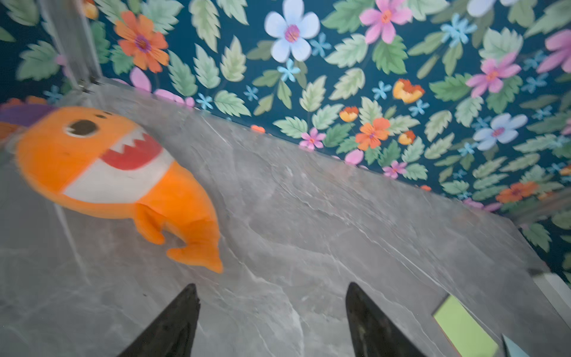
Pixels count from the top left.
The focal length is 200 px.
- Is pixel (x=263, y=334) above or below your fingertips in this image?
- below
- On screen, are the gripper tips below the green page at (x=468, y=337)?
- no
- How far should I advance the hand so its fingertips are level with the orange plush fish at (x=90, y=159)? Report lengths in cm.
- 10.8 cm
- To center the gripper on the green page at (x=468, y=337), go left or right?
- right
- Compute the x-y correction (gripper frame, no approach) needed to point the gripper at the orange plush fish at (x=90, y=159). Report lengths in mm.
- left 169 mm, then up 22 mm
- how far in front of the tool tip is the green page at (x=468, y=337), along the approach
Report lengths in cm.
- 11.7 cm
